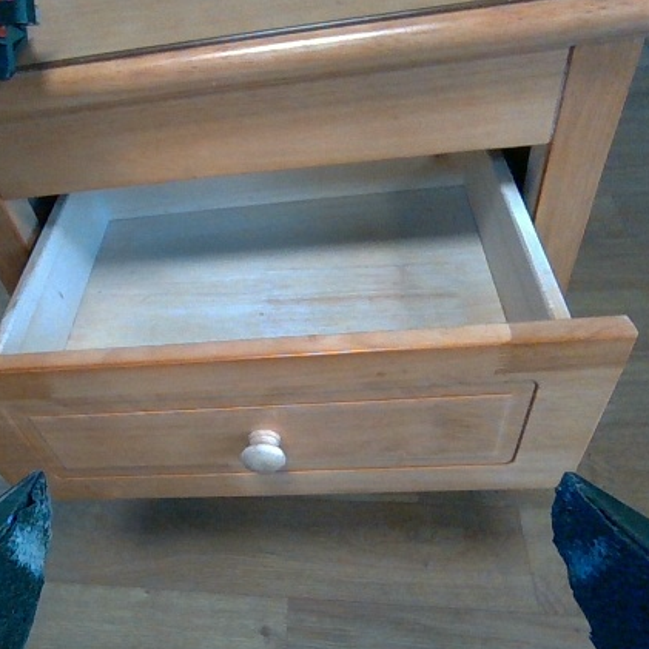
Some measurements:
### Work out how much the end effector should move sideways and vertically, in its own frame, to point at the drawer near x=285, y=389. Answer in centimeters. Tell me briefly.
It's 1.5 cm right and 10.7 cm down.

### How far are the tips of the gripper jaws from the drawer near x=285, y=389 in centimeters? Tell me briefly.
Roughly 21.8 cm.

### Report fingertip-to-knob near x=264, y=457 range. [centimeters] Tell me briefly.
24.0 cm in a straight line.

